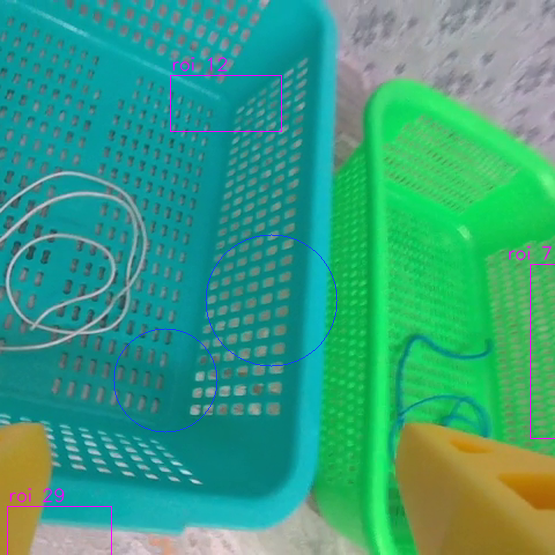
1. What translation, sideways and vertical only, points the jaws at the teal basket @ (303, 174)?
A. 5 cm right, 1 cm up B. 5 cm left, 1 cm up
A
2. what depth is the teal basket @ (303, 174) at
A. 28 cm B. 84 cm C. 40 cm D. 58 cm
A
